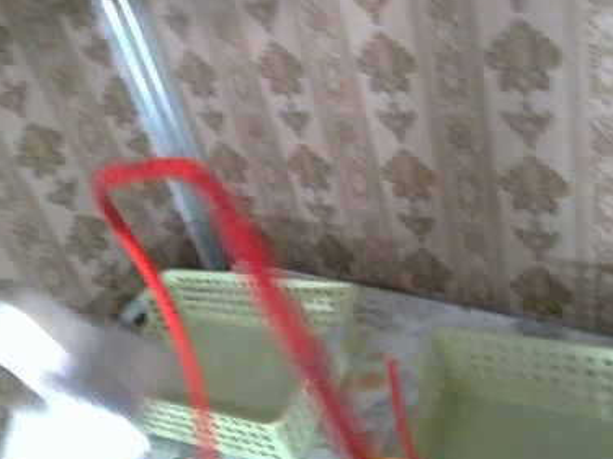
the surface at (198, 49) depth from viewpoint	32 inches
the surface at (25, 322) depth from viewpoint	7 inches
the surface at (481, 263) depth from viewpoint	30 inches
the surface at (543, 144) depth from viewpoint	25 inches
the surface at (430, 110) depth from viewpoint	27 inches
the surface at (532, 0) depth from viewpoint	22 inches
